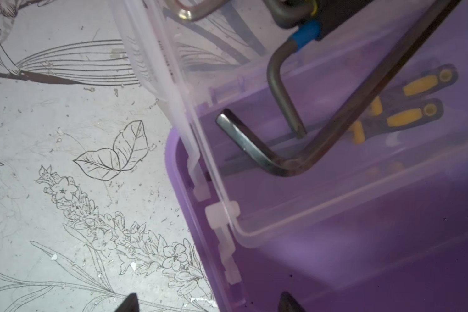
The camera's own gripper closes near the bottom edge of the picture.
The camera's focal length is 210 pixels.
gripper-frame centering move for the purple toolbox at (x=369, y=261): 13 cm to the right, 4 cm down
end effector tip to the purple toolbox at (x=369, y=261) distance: 15 cm
